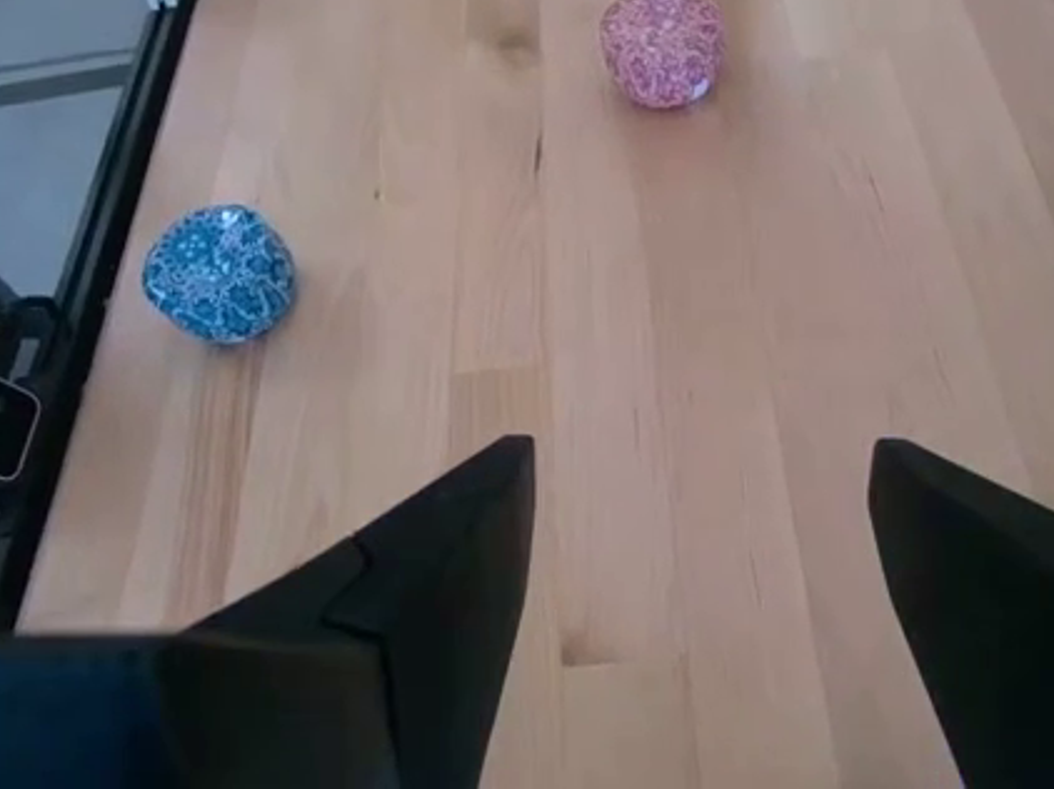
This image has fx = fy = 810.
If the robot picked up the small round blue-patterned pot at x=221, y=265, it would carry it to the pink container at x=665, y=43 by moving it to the right in the frame.
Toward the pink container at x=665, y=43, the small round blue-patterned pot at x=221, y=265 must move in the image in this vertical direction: up.
